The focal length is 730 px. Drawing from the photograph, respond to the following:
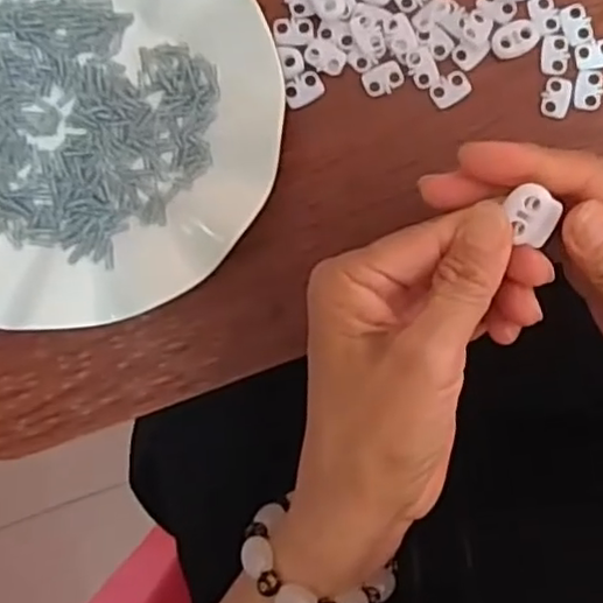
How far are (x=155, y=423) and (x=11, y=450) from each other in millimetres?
159

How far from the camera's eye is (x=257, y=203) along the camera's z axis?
0.33 metres

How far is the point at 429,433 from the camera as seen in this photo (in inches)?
9.10

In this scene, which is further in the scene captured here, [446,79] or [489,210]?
[446,79]

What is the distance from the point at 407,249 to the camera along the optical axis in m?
0.25

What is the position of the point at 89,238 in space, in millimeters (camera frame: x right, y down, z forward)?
(-93, -30, 347)

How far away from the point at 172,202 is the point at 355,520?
0.17m

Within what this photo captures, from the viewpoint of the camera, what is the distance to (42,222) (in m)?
0.35

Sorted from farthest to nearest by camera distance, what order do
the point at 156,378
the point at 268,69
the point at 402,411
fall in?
the point at 156,378, the point at 268,69, the point at 402,411

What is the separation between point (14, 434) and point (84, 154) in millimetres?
133

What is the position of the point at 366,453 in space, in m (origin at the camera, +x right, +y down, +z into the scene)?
(0.021, 0.047, 0.233)

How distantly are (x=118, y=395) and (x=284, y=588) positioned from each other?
0.14m

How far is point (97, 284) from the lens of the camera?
34.3 centimetres

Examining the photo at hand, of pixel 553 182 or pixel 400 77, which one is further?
pixel 400 77

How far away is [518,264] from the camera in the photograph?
0.819ft

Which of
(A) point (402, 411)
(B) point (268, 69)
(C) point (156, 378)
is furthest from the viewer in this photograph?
(C) point (156, 378)

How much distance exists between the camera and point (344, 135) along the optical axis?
0.34 meters

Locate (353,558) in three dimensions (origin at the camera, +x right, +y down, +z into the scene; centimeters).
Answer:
(1.8, 8.2, 24.5)

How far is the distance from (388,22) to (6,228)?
19.6 centimetres

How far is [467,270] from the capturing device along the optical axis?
0.788 feet

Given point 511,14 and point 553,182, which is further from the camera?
point 511,14

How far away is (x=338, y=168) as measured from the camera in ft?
1.12
